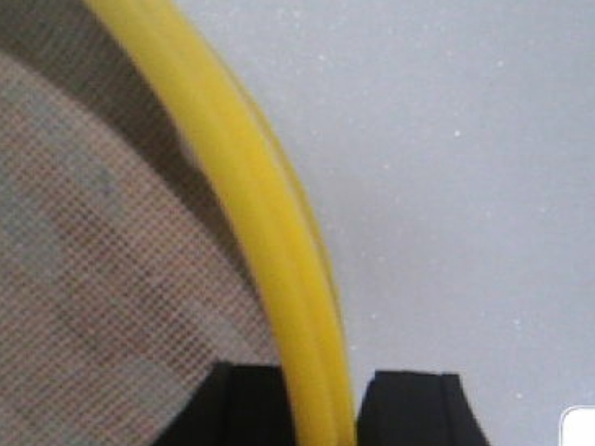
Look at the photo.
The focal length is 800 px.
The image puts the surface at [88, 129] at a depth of 15.8 centimeters.
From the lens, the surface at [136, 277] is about 16.1 centimeters away.
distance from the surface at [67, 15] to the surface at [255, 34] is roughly 3.7 centimeters
